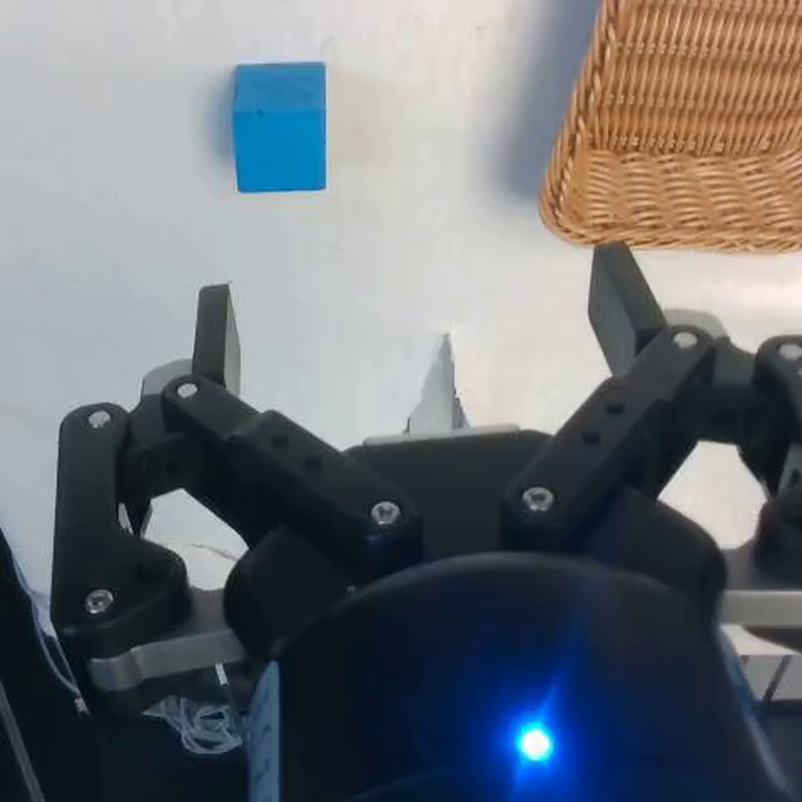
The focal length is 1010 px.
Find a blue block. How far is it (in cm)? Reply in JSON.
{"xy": [281, 126], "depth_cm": 52.8}
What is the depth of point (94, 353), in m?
0.719
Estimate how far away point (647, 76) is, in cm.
54.5
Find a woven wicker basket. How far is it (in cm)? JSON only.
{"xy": [685, 126], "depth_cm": 56.8}
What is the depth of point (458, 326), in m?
0.691
